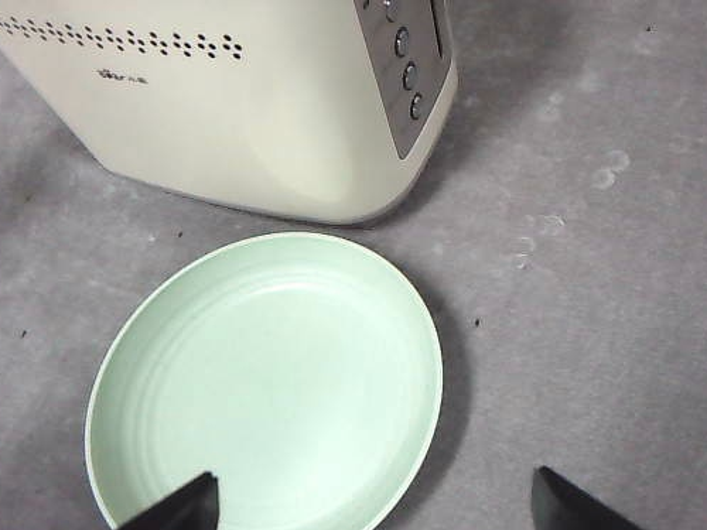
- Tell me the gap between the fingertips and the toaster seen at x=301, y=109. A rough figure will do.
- 0.23 metres
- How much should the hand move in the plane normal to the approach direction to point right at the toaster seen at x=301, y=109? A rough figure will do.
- 0.04 metres left and 0.06 metres up
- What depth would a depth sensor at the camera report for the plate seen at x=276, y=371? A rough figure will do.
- 0.37 metres
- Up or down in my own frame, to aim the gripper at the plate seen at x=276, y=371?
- down
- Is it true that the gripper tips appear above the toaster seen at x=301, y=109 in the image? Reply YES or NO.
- NO
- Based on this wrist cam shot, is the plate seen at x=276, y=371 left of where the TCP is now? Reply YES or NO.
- YES
